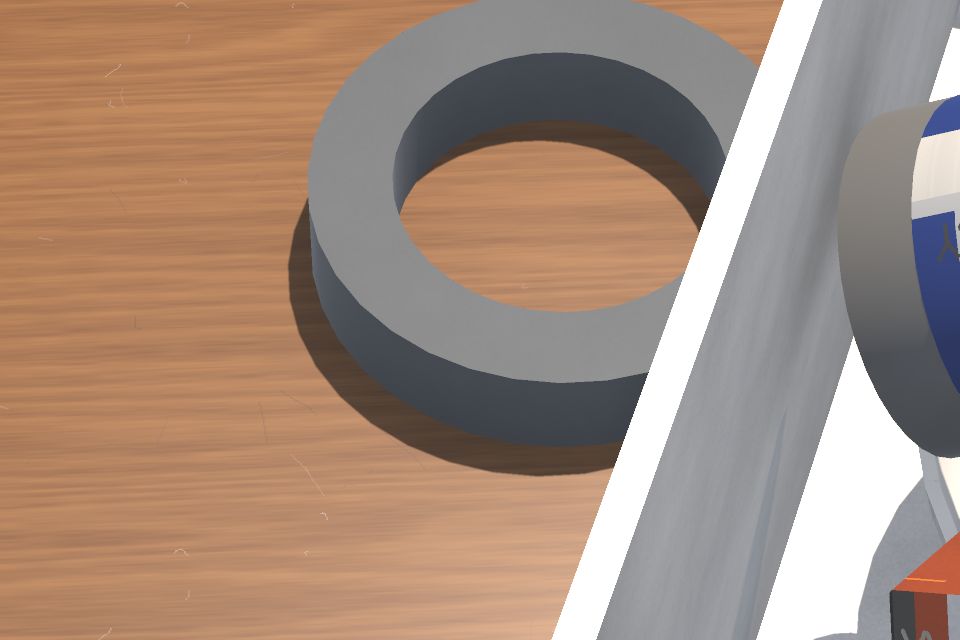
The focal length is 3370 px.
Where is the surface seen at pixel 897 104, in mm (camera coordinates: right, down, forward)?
(89, -46, 716)

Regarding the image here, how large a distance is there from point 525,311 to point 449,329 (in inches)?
0.68

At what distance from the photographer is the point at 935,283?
23.24 inches

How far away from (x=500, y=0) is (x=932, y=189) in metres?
0.219

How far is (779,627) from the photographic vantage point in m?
0.713

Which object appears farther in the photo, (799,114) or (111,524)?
(111,524)

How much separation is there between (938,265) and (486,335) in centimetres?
16.4

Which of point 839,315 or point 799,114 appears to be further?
point 839,315

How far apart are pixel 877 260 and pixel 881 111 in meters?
0.092

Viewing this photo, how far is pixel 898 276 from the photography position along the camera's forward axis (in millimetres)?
594

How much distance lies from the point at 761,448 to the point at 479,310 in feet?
0.441

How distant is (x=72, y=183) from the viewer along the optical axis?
0.790m

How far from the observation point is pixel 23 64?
0.812 m

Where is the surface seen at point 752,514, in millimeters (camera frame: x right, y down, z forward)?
(51, 36, 631)

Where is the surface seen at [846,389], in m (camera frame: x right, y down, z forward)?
(0.082, 0.015, 0.751)

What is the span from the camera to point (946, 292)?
58.9cm

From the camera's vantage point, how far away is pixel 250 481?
0.739 metres

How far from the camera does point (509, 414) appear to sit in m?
0.737

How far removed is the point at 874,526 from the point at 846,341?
4.3 centimetres

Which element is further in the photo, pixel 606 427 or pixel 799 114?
pixel 606 427

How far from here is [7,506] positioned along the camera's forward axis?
73.4cm
